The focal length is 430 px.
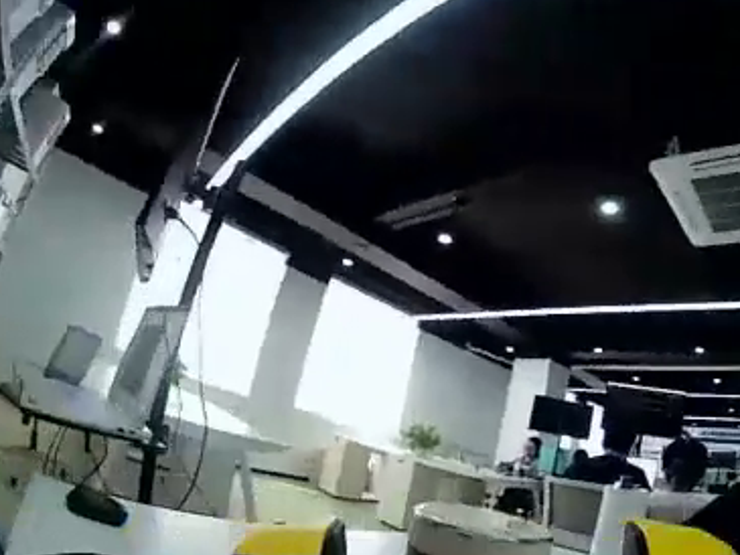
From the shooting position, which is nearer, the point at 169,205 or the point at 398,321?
the point at 169,205

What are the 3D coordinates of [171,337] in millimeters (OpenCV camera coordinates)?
(-383, 98, 744)

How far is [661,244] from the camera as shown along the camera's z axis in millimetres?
2941

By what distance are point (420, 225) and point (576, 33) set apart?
2.679 metres

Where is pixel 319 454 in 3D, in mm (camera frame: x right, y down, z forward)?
(-701, 2120, 4914)

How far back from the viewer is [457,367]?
21.087ft

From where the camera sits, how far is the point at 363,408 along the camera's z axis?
5494mm

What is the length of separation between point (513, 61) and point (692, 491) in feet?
8.038

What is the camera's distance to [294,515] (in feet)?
10.343

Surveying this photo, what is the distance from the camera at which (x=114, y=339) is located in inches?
146.35

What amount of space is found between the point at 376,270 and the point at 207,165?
8.823 feet

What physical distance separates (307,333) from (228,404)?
1.342 metres

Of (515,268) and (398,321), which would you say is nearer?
(515,268)

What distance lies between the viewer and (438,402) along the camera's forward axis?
19.930 feet

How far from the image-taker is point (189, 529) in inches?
21.47

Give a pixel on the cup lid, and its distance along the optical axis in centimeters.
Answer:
(477, 525), 13.5 centimeters

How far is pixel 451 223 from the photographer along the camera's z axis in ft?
13.347

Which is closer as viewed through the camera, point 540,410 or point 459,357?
point 540,410
